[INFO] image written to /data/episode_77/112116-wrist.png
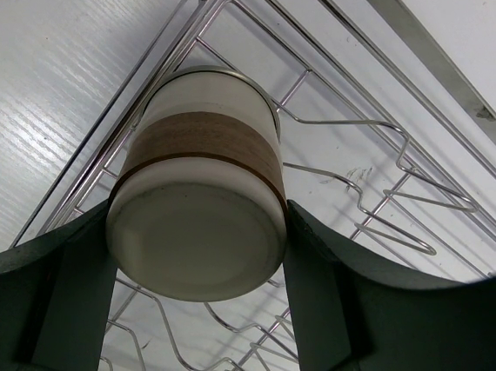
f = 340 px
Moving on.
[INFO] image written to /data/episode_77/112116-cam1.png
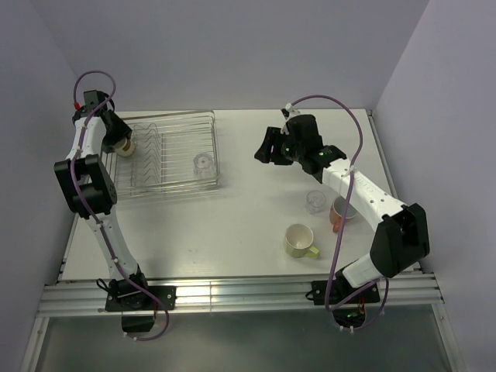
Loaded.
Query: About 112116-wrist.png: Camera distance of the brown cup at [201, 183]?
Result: 10.2 centimeters
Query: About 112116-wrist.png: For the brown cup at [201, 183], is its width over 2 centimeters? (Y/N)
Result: Y
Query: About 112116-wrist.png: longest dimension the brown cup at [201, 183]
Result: 10.3 centimeters
